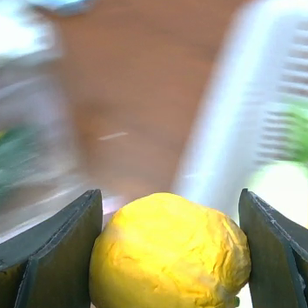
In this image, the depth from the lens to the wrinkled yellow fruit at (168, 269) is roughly 10.2 centimeters.
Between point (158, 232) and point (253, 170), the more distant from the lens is point (253, 170).
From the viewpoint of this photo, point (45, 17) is 43.4 centimeters away.
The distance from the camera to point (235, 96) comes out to 25.9 centimeters.
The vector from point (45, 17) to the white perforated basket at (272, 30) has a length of 28.7 centimeters.
